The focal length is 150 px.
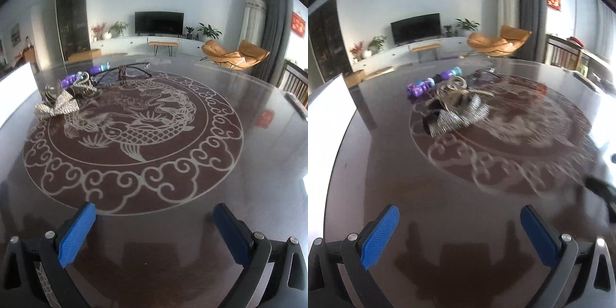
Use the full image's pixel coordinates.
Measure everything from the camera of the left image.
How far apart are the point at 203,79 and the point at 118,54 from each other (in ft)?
8.963

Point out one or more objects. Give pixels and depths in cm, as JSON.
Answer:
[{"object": "dragon-and-fish medallion", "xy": [134, 140], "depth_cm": 16.1}, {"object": "rhinestone bow", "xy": [57, 109], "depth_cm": 18.4}, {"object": "dark glossy tabletop", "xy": [269, 132], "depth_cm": 18.7}]

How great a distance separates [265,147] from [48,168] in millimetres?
281

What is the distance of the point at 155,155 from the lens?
0.148m

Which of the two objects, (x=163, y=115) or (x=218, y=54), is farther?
(x=218, y=54)

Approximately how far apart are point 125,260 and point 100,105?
0.206 m

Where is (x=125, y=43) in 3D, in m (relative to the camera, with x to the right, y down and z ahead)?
(-0.534, -2.105, 2.141)

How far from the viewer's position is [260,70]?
166.1 cm

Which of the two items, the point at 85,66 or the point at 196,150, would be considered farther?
the point at 85,66

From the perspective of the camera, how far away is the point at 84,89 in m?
0.226

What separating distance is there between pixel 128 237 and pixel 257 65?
2.875 metres

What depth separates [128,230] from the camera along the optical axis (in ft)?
0.331

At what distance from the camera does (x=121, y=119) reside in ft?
0.607

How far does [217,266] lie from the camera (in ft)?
0.264

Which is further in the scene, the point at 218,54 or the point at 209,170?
the point at 218,54

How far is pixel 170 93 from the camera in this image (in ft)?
0.767

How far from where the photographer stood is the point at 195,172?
137 millimetres

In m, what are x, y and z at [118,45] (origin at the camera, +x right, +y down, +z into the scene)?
(-0.664, -2.092, 2.186)
